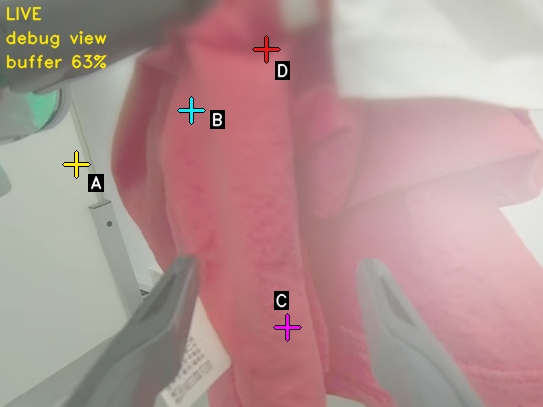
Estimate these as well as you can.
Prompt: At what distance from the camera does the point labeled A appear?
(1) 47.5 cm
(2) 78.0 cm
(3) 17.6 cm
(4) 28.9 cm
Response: 2

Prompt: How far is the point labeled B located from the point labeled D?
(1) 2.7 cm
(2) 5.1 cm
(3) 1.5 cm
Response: 1

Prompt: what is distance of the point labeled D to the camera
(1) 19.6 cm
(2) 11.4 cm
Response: 2

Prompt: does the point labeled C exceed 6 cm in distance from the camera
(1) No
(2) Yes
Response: 2

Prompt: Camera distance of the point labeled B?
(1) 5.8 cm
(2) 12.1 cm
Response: 2

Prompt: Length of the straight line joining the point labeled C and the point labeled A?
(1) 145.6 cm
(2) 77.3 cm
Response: 2

